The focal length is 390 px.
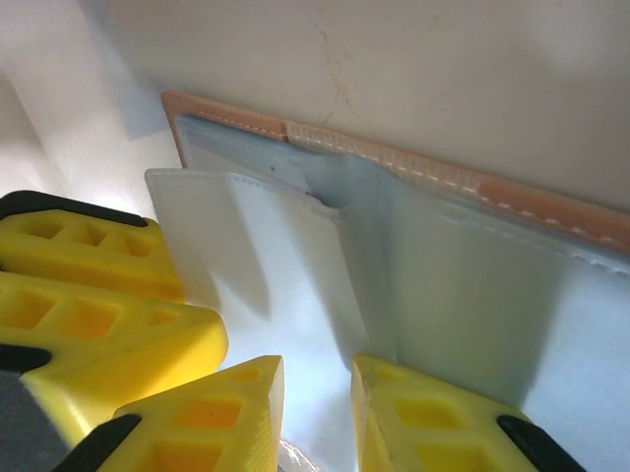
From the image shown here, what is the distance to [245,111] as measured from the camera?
0.094 metres

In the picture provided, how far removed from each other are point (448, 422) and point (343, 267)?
34 millimetres

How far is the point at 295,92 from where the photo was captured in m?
0.079

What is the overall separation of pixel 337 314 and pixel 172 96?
0.085 m

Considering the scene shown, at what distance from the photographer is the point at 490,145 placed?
2.06 inches

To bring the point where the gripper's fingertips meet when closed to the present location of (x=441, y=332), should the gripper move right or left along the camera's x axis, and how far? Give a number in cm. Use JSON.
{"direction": "right", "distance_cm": 2.3}

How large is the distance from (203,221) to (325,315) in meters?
0.035

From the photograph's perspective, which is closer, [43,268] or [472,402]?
[472,402]

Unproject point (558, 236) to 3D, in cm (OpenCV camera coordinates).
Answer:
(3.2, 0.0, 5.0)

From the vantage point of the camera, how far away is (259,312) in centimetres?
10.0

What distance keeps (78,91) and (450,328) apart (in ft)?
0.835

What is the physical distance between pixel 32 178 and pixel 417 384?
0.652 meters

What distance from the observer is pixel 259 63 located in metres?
0.084

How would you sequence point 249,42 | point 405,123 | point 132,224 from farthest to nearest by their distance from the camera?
point 132,224, point 249,42, point 405,123

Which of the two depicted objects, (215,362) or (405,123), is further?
(215,362)

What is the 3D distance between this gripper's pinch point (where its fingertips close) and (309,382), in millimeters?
17

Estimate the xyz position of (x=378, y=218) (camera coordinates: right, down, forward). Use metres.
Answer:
(0.012, -0.003, 0.071)

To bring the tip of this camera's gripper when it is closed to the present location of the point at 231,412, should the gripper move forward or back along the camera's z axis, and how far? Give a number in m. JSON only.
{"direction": "back", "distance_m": 0.023}

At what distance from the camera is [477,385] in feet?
0.234

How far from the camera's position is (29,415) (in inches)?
2.72

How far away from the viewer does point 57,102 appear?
306mm

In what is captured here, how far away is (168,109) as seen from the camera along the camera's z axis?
0.127 m

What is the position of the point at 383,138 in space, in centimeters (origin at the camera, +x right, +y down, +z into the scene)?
(1.2, -1.7, 6.6)

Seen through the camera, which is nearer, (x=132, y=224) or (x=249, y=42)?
(x=249, y=42)

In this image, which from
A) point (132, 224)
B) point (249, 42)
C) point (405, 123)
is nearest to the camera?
point (405, 123)

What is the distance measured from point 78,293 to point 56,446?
0.100 feet

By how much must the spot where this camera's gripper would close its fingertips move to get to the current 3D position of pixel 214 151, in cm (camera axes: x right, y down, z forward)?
(-2.8, -5.6, 0.9)
